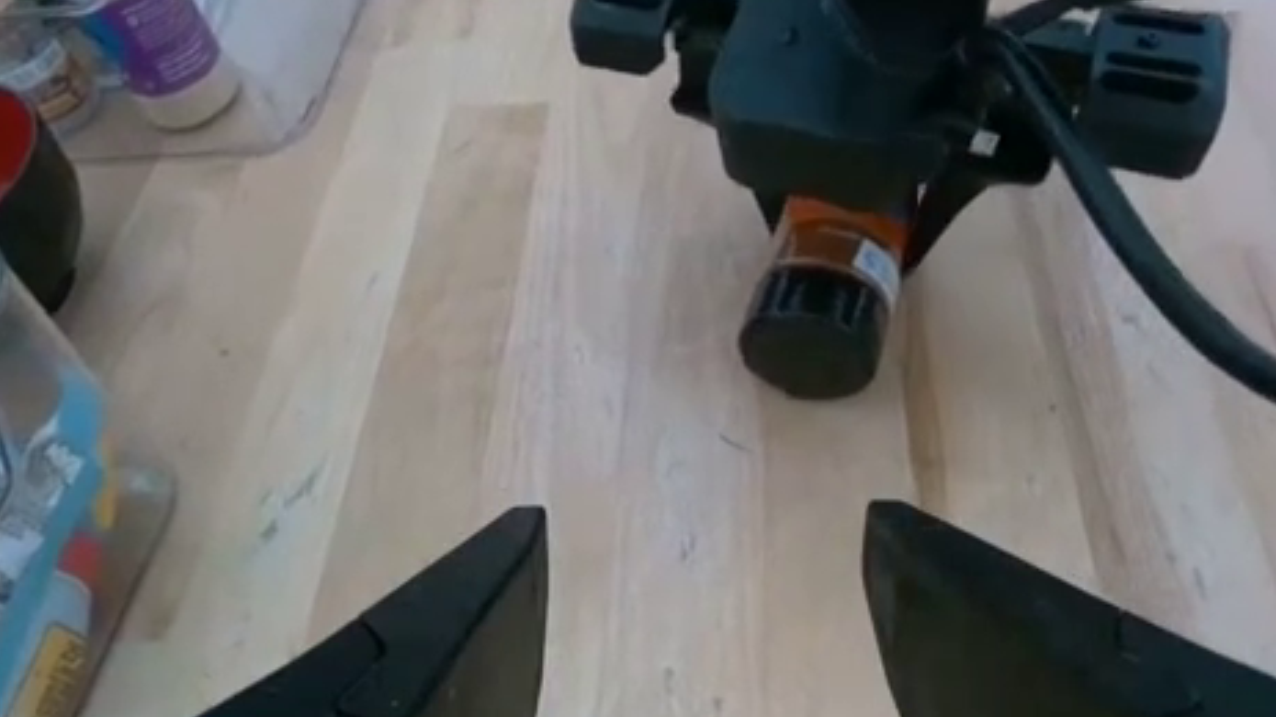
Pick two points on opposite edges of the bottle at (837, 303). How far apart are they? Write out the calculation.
Actual size ≈ 4.0 cm
Endpoints: (760, 282), (887, 318)
Apparent size = √((887 - 760)² + (318 - 282)²) = 132 px
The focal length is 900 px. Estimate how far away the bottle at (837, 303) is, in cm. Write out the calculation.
Distance from the camera = focal length · actual size / apparent size = 900 · 4.0 / 132 = 27.3 cm
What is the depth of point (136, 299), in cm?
36.8
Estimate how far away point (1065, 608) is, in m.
0.076
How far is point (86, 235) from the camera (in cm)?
39.5
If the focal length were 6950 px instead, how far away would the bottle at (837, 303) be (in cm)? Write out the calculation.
Distance from the camera = focal length · actual size / apparent size = 6950 · 4.0 / 132 = 210.6 cm
